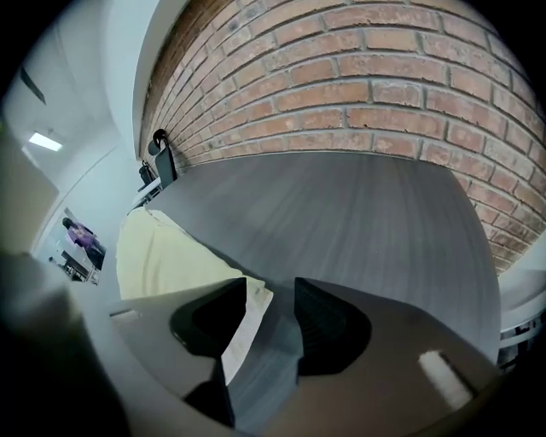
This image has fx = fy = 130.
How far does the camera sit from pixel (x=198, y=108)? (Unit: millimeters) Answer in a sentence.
The camera is separated from pixel (x=198, y=108) by 439 millimeters.
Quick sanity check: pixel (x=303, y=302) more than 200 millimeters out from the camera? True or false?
False.
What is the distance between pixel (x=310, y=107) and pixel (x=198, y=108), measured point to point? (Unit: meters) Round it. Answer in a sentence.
Going straight from pixel (x=310, y=107) to pixel (x=198, y=108) covers 0.51 meters.
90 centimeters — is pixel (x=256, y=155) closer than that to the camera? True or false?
True.
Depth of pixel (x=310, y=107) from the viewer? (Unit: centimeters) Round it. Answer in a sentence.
Measured from the camera, pixel (x=310, y=107) is 26 centimeters away.
